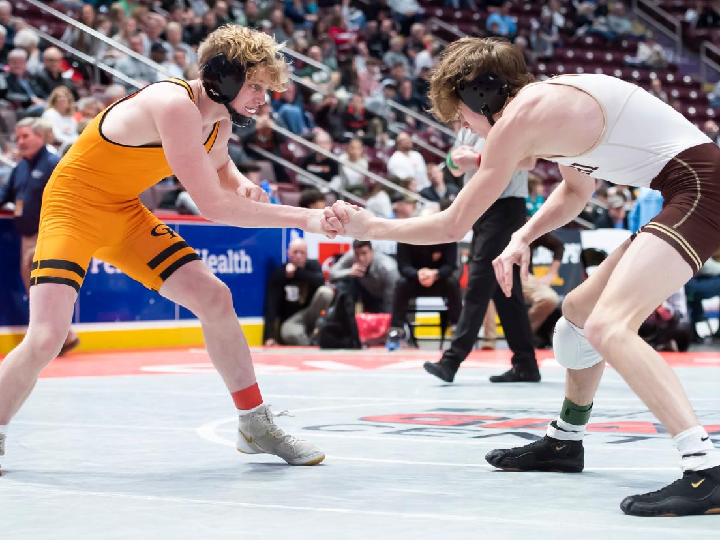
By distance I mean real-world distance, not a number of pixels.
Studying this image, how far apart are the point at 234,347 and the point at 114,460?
0.61m

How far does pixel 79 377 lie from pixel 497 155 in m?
4.92

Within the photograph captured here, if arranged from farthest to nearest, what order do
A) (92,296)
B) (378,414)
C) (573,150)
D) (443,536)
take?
(92,296)
(378,414)
(573,150)
(443,536)

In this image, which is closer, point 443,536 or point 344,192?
point 443,536

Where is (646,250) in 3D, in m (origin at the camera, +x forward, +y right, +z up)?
(3.18, 0.84, 0.06)

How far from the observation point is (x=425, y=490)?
11.2ft

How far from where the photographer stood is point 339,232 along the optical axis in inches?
144

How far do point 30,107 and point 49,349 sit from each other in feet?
27.4

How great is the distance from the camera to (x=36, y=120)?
915 cm

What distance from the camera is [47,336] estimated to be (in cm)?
376

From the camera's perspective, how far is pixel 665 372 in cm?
313

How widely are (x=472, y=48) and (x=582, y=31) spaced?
20731 mm

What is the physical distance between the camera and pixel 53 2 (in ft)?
46.9

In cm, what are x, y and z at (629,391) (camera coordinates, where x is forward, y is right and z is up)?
(664, 164, -74)

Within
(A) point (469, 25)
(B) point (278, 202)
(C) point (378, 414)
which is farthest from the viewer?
(A) point (469, 25)

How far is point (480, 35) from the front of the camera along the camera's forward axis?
66.8ft

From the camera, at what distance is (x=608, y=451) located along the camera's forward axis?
13.9ft

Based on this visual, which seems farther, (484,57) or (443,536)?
(484,57)

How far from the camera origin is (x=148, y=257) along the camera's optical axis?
399 centimetres

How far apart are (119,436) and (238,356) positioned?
94cm

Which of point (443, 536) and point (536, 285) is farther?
point (536, 285)

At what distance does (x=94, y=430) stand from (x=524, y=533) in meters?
2.63

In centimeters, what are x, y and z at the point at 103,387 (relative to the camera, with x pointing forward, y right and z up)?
(683, -162, -74)
